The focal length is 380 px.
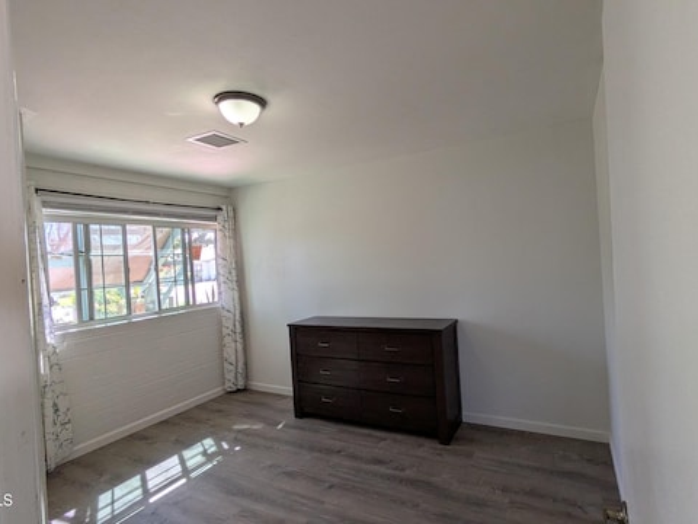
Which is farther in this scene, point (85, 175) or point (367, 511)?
point (85, 175)

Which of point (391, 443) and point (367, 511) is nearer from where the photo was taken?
point (367, 511)

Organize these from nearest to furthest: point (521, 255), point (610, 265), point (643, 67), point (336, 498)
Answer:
point (643, 67), point (610, 265), point (336, 498), point (521, 255)

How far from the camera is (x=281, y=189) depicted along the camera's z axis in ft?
13.4

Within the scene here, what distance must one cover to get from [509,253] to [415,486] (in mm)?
1758

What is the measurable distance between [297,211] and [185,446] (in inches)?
89.7

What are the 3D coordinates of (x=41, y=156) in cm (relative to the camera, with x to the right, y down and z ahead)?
(-224, -78, 305)

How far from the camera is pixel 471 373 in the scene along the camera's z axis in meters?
3.01

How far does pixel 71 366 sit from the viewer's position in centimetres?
317

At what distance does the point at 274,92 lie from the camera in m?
2.02

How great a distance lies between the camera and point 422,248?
3226 millimetres

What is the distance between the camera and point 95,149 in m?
2.93

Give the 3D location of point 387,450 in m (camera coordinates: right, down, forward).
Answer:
(0.29, 1.37, 2.72)

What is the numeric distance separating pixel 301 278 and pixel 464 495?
250 cm

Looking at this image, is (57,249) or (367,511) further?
(57,249)

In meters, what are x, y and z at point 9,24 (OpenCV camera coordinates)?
(-0.36, -0.26, 0.45)

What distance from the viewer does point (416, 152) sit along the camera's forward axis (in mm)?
3162

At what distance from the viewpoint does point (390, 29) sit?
149 centimetres

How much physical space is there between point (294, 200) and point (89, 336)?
2091 mm

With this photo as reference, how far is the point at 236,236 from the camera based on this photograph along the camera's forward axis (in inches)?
176

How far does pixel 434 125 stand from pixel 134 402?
134 inches

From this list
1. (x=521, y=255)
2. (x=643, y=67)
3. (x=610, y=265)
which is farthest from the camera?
(x=521, y=255)

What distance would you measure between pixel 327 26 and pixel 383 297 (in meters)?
2.38
